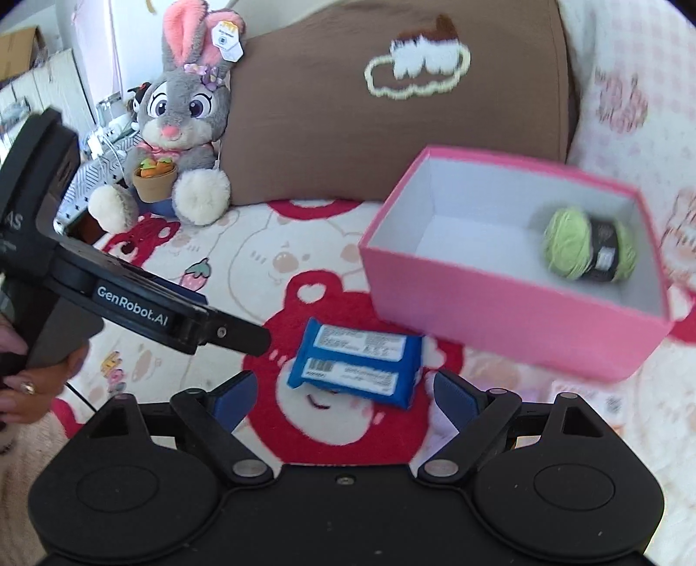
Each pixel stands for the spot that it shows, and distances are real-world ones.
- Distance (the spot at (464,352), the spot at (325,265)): 9 in
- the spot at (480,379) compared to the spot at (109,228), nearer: the spot at (480,379)
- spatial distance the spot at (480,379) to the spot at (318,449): 7 in
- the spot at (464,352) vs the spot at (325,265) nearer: the spot at (464,352)
